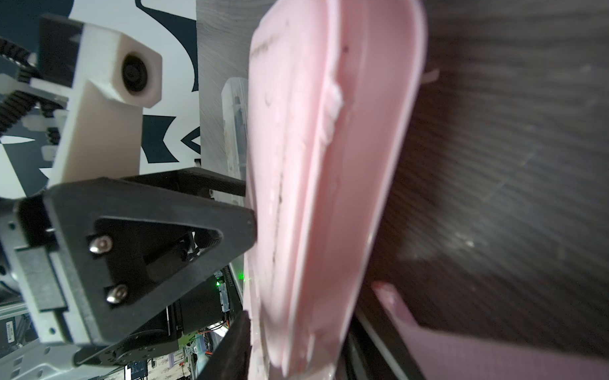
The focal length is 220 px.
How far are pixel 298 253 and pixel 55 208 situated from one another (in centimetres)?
9.1

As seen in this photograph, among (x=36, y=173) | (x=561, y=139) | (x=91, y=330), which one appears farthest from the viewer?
(x=36, y=173)

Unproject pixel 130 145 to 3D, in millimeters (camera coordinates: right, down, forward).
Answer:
(-101, -24, 126)

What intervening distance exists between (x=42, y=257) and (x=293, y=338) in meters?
0.10

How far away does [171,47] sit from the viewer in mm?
404

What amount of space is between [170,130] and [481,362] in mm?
554

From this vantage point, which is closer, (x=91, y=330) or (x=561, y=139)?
(x=561, y=139)

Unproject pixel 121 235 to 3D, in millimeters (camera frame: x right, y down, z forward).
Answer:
(-79, 19, 93)

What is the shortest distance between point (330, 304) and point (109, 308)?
9.4 cm

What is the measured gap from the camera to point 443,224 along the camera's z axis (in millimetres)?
69

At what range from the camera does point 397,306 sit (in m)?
0.08

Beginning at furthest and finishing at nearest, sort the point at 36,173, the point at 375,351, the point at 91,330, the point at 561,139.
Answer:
the point at 36,173
the point at 91,330
the point at 375,351
the point at 561,139

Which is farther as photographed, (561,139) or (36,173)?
(36,173)

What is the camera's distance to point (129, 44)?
10.9cm

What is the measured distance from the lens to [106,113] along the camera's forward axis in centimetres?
11.0

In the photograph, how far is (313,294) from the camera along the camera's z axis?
2.53 inches

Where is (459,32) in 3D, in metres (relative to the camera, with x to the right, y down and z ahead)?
(0.041, -0.039, 0.061)

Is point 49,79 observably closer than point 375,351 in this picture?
No

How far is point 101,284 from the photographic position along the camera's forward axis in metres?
0.09

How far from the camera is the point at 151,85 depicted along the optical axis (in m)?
0.13

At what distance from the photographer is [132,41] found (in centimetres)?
11.0

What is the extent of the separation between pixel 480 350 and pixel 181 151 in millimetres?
563
